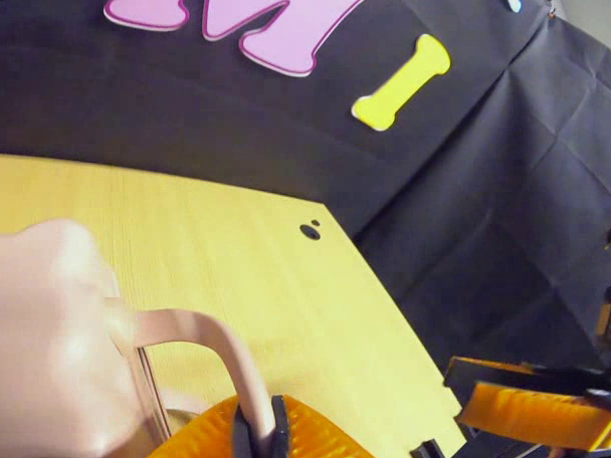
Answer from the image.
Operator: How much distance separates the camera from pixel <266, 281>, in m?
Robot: Around 0.537 m.
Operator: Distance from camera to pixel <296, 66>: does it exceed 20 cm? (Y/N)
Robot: Y.
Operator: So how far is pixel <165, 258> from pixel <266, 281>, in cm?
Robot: Around 17.9 cm.
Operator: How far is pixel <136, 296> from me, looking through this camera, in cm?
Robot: Around 36.4 cm.
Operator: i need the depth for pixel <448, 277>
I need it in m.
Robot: Around 0.939 m.
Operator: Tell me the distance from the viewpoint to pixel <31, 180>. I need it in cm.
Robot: Around 38.3 cm.
